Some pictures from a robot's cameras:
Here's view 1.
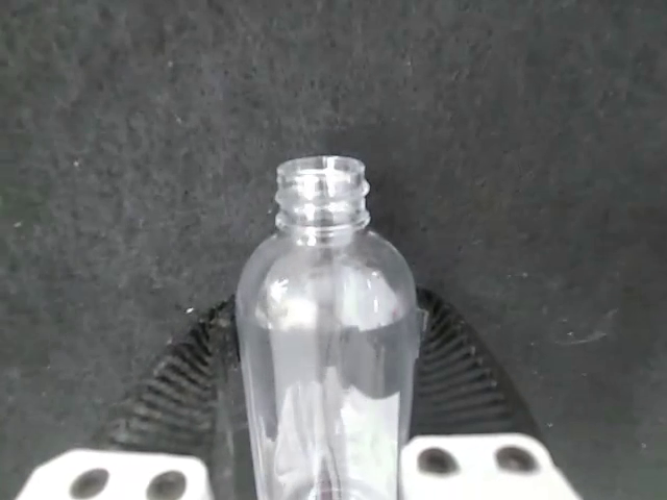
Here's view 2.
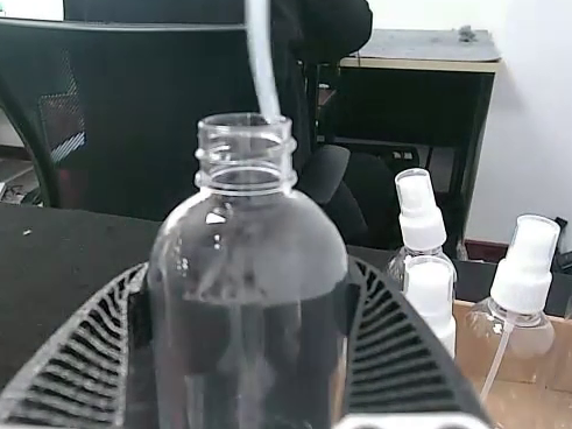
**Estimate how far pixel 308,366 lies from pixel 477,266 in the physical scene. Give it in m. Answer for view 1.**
~0.052 meters

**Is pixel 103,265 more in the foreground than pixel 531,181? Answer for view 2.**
Yes

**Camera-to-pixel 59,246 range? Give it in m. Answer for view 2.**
~0.457 meters

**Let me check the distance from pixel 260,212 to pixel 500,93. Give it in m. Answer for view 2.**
~1.643 meters

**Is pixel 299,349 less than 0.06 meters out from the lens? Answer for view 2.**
No

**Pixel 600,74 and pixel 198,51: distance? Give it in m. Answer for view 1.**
~0.092 meters

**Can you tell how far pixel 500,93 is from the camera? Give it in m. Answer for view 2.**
~1.584 meters

